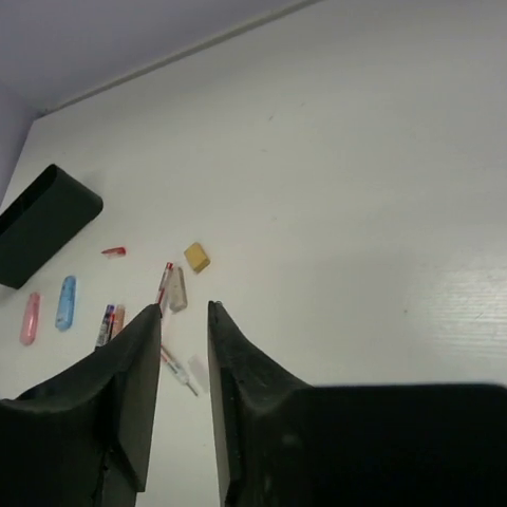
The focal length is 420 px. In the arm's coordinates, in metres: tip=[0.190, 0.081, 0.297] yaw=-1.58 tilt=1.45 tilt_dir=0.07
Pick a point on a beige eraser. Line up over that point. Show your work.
Beige eraser: at (194, 254)
Where the gripper would land: (379, 422)
Offset right in the picture ≈ -0.169 m
Offset up in the picture ≈ 0.215 m
Picture right, in the arm's axes = (cos(yaw), sin(yaw)) = (cos(-1.58), sin(-1.58)) = (-0.009, -1.000)
Picture up, in the arm's axes = (-sin(yaw), cos(yaw)) = (1.000, -0.009)
Move = offset right · picture right + offset up · picture up = -0.169 · (-0.009, -1.000) + 0.215 · (1.000, -0.009) = (0.217, 0.167) m
Goal = tip + move = (0.190, 0.081) + (0.217, 0.167) = (0.407, 0.248) m
Length of the move = √(0.217² + 0.167²) = 0.274 m
Lined up to begin with (within 0.02 m)? 0.274 ≥ 0.02, so no
